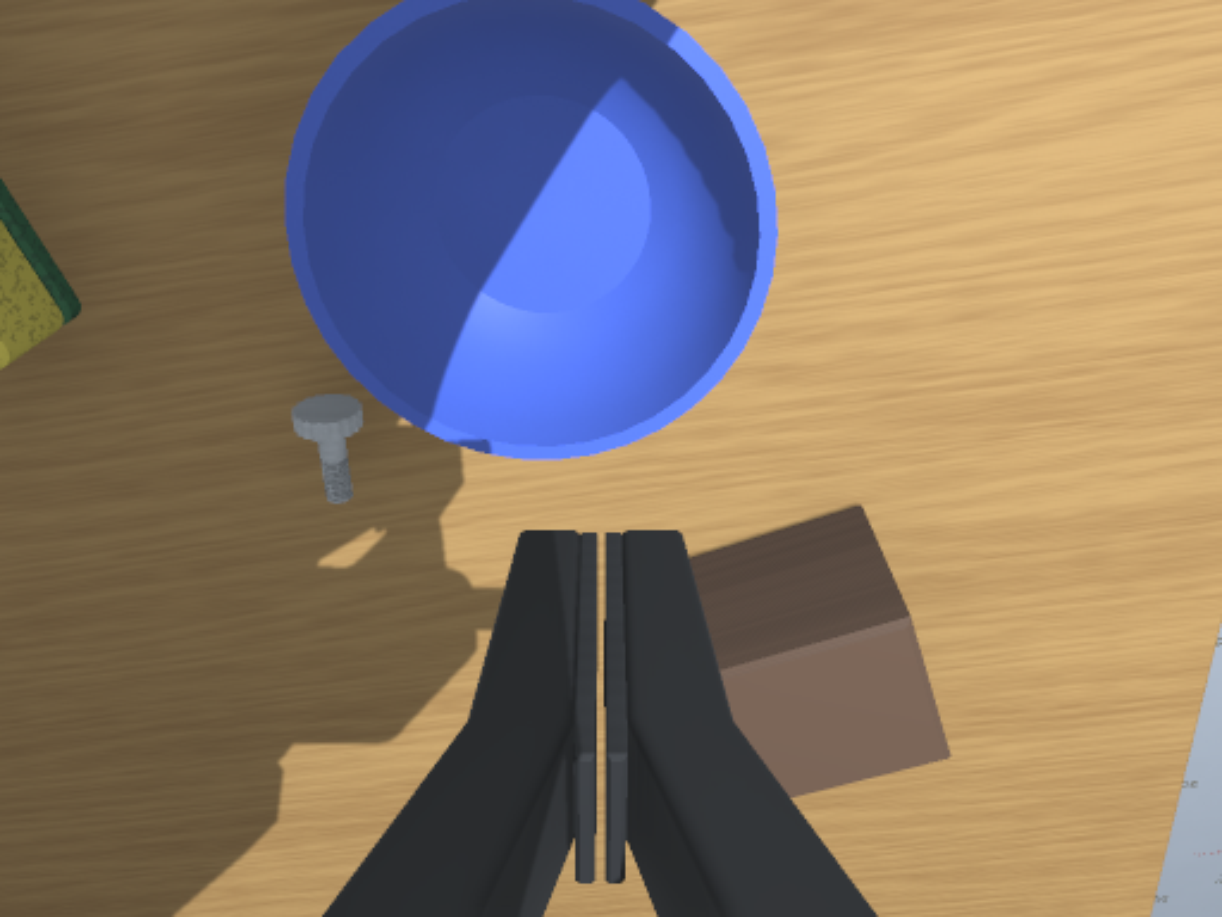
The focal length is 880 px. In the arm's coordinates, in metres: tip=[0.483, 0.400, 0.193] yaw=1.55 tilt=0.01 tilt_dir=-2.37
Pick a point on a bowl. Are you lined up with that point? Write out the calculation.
Bowl: at (531, 220)
Where the gripper would land: (606, 269)
Error right in the picture ≈ -0.015 m
Error up in the picture ≈ 0.010 m
Picture right, in the arm's axes = (cos(yaw), sin(yaw)) = (cos(1.55), sin(1.55)) = (0.021, 1.000)
Picture up, in the arm's axes = (-sin(yaw), cos(yaw)) = (-1.000, 0.021)
Move = error right * picture right + error up * picture up = -0.015 * (0.021, 1.000) + 0.010 * (-1.000, 0.021) = (-0.010, -0.015) m
New position = tip + move = (0.483, 0.400) + (-0.010, -0.015) = (0.473, 0.385) m
Distance to move = sqrt((-0.010)^2 + (-0.015)^2) = 0.018 m
Lined up (within 0.02 m)? 0.018 < 0.02, so yes
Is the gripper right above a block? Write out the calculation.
Block: at (819, 655)
Where the gripper would land: (606, 269)
Error right in the picture ≈ 0.042 m
Error up in the picture ≈ -0.066 m
Picture right, in the arm's axes = (cos(yaw), sin(yaw)) = (cos(1.55), sin(1.55)) = (0.021, 1.000)
Picture up, in the arm's axes = (-sin(yaw), cos(yaw)) = (-1.000, 0.021)
Move = error right * picture right + error up * picture up = 0.042 * (0.021, 1.000) + (-0.066) * (-1.000, 0.021) = (0.067, 0.041) m
New position = tip + move = (0.483, 0.400) + (0.067, 0.041) = (0.550, 0.441) m
Distance to move = sqrt(0.067^2 + 0.041^2) = 0.079 m
Lined up (within 0.02 m)? 0.079 >= 0.02, so no
